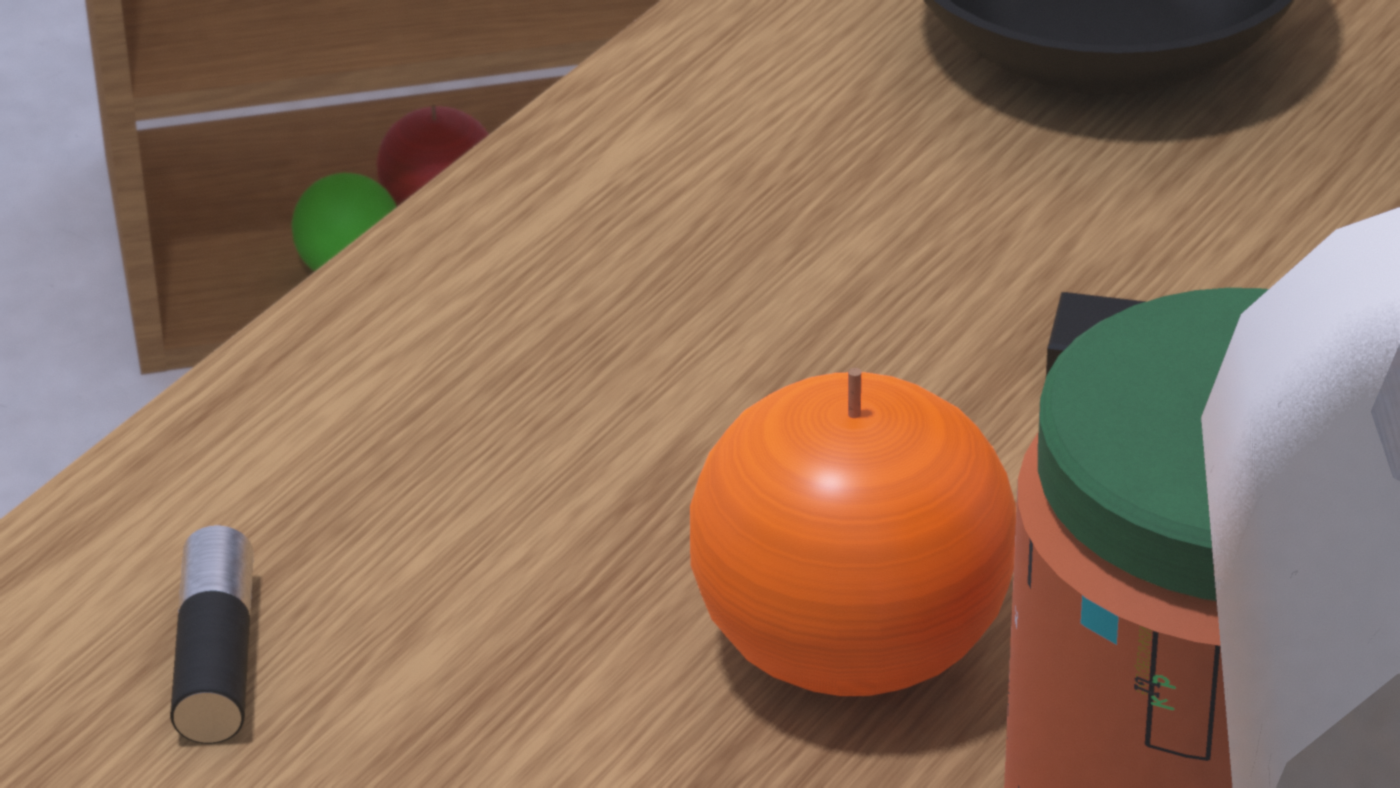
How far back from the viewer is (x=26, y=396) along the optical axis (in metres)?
2.339

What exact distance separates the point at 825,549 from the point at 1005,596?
7.3cm

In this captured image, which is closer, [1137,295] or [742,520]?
[742,520]

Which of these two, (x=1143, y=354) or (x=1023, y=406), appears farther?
(x=1023, y=406)

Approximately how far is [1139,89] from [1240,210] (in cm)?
4.2

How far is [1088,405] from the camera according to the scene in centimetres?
66.9

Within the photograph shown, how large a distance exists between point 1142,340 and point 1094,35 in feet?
0.895

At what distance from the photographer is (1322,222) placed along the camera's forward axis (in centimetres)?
88.8

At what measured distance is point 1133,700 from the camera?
0.664 m

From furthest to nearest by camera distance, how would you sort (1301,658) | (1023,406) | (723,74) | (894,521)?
(723,74) > (1023,406) > (894,521) > (1301,658)

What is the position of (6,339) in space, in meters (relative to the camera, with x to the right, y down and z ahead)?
(-0.425, -0.033, 2.385)

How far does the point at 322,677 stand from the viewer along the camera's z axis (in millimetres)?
770

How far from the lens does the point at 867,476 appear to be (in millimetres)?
728

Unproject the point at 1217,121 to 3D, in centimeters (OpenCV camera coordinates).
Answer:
(12.2, -6.4, 92.1)

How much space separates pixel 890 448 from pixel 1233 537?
0.169 meters

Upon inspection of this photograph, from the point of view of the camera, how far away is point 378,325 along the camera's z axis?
862 mm

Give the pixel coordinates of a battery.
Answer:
(212, 635)

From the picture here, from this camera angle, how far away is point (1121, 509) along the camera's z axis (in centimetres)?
64.9
